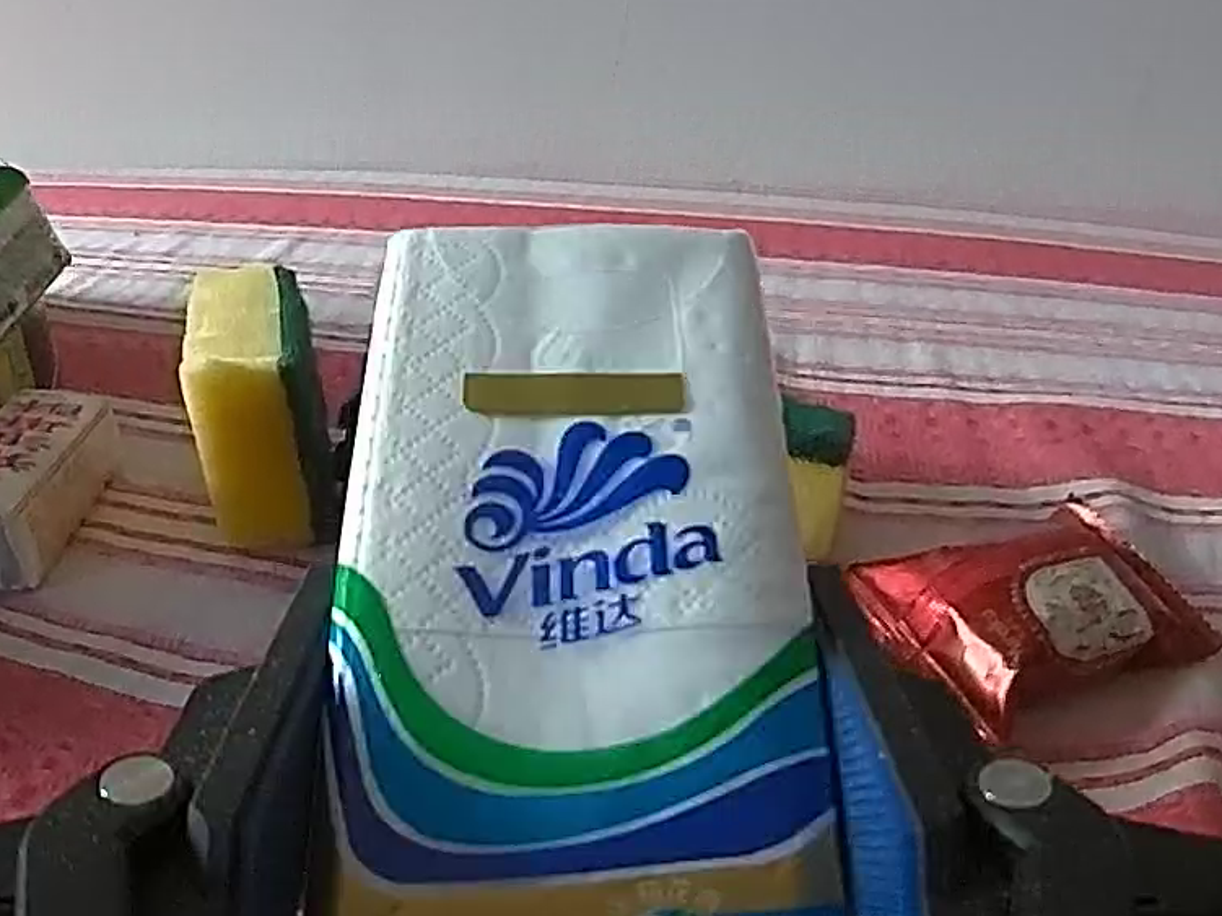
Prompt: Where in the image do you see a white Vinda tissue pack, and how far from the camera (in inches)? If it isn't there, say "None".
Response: x=575, y=506, 4.3 in

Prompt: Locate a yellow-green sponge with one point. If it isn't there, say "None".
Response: x=244, y=418

